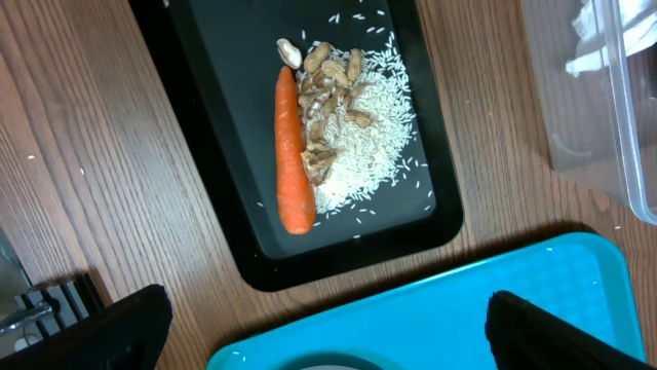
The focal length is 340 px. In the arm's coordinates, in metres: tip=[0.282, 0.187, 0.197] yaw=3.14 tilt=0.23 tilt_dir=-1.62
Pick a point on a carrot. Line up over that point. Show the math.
Carrot: at (295, 195)
Going straight down, the gripper lands at: (327, 178)
Gap right in the image: about -0.026 m
Gap up in the image: about -0.013 m
Image right, in the arm's axes = (cos(yaw), sin(yaw)) = (cos(3.14), sin(3.14)) = (-1.000, 0.002)
Image up, in the arm's axes = (-sin(yaw), cos(yaw)) = (-0.002, -1.000)
Move = gap right * image right + gap up * image up = -0.026 * (-1.000, 0.002) + (-0.013) * (-0.002, -1.000) = (0.026, 0.013) m
New position = tip + move = (0.282, 0.187) + (0.026, 0.013) = (0.308, 0.200) m
Distance to move = sqrt(0.026^2 + 0.013^2) = 0.029 m
Lined up before moving (within 0.02 m)? 0.029 >= 0.02, so no
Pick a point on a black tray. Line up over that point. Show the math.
Black tray: at (210, 42)
Going straight down, the gripper lands at: (327, 178)
Gap right in the image: about -0.095 m
Gap up in the image: about 0.107 m
Image right, in the arm's axes = (cos(yaw), sin(yaw)) = (cos(3.14), sin(3.14)) = (-1.000, 0.002)
Image up, in the arm's axes = (-sin(yaw), cos(yaw)) = (-0.002, -1.000)
Move = gap right * image right + gap up * image up = -0.095 * (-1.000, 0.002) + 0.107 * (-0.002, -1.000) = (0.095, -0.107) m
New position = tip + move = (0.282, 0.187) + (0.095, -0.107) = (0.377, 0.080) m
Distance to move = sqrt(0.095^2 + (-0.107)^2) = 0.143 m
Lined up before moving (within 0.02 m)? 0.143 >= 0.02, so no
